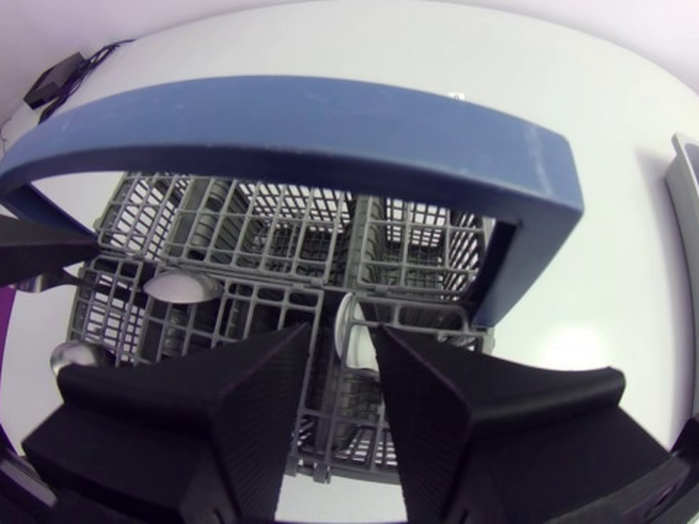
- From where this photo was taken, how far away is the silver utensil handle at (353,338)? Answer in centimeters.
- Approximately 12.3 centimetres.
- From where this photo was taken, how far away is pixel (70,235)? Answer in centimeters.
- Approximately 8.3 centimetres.
- From where this photo was taken, how far away is the blue handle at (287,139)? Answer in centimeters.
- Approximately 4.3 centimetres.
- From where this photo was taken, how far away is pixel (259,40)? Answer in centimeters.
- Approximately 41.2 centimetres.
- From where this photo was taken, how far away is pixel (357,61)? Answer in centimeters.
- Approximately 35.9 centimetres.
- From where this photo was taken, how far away is pixel (624,249)? Answer in centimeters.
- Approximately 23.4 centimetres.
- What distance separates pixel (513,459) from the camera? Answer in centimeters.
- Approximately 3.8 centimetres.
